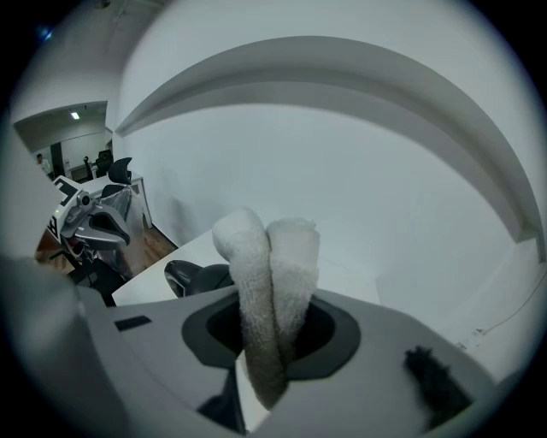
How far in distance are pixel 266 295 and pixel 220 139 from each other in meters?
0.662

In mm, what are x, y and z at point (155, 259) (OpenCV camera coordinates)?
(-1321, 479, 1119)

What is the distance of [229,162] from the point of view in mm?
552

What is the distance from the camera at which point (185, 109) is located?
54.4 centimetres

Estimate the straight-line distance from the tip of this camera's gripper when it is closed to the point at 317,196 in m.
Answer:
0.393

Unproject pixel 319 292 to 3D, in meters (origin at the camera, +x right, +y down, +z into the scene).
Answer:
(0.031, 0.051, 0.077)

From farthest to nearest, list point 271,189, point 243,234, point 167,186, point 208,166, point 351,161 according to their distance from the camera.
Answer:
point 167,186 > point 208,166 > point 271,189 > point 351,161 > point 243,234

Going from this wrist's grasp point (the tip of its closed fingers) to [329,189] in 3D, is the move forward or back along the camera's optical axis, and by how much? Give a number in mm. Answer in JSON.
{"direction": "forward", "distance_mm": 307}

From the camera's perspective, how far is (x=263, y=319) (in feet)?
0.207

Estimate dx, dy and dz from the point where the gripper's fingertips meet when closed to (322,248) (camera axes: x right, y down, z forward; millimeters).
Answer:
(211, 77, 401)

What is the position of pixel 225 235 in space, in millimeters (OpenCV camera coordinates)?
(-35, 14, 91)

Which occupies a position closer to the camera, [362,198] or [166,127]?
[362,198]

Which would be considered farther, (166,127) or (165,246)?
(165,246)

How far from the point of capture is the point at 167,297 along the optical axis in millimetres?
271

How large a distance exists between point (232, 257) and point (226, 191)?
1.973 ft

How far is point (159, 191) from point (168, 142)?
1.911ft

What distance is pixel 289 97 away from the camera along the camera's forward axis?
345 mm

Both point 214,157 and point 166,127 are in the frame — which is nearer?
point 214,157

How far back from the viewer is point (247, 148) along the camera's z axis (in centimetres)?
48.8

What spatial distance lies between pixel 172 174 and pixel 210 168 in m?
0.498

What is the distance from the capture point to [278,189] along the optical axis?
49.7 cm

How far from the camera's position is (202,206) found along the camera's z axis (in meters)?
0.768

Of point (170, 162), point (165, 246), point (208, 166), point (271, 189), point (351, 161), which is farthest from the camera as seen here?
point (165, 246)

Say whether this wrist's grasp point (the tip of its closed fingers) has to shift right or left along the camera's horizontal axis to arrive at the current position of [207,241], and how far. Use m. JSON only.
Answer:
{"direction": "left", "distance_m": 0.273}

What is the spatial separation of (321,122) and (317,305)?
46.5 centimetres

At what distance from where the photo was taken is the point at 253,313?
63 mm

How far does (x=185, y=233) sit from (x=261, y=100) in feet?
3.867
